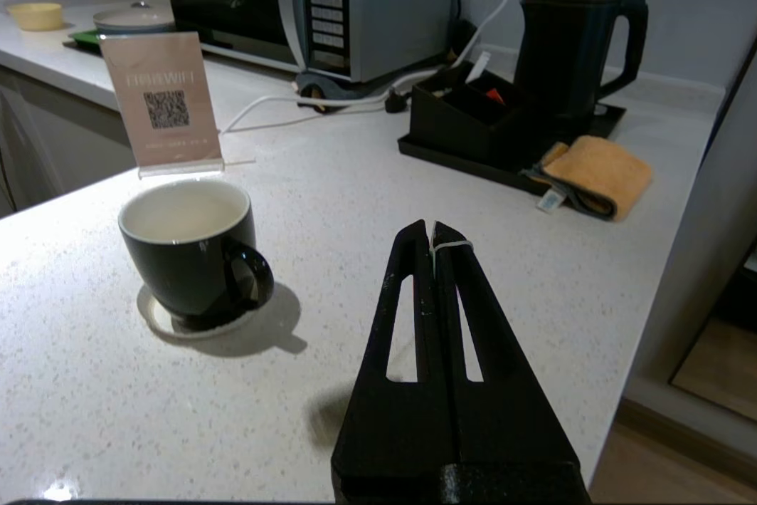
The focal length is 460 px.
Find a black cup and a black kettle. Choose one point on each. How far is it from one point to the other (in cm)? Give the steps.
Black cup: pixel (186, 250), depth ~ 30.9 cm
Black kettle: pixel (568, 57), depth ~ 64.5 cm
Offset across the image ~ 48.1 cm
Depth offset = 64.5 - 30.9 = 33.6 cm
Straight-line distance = sqrt(offset across the image**2 + depth offset**2) = sqrt(48.1**2 + 33.6**2) = 58.7 cm
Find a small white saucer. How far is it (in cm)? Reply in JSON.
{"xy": [154, 323], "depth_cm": 37.2}
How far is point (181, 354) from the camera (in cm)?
35.2
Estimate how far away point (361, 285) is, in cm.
42.2
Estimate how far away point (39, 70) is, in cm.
93.8
